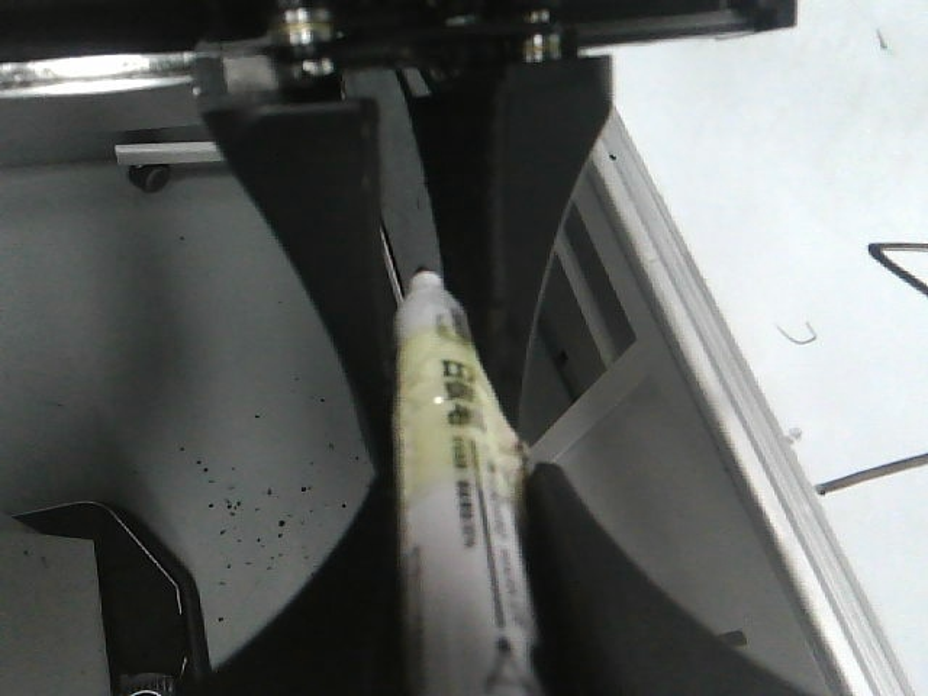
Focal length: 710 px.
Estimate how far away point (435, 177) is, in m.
0.123
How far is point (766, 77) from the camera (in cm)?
29.3
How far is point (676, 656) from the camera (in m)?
0.066
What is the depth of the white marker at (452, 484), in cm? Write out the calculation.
Actual size ≈ 1.6 cm
Edges: (399, 489), (517, 480)
Size in pixels = sqrt((517 - 399)^2 + (489 - 480)^2) = 118 px
Depth = focal length * actual size / size in pixels = 710 * 1.6 / 118 = 9.6 cm
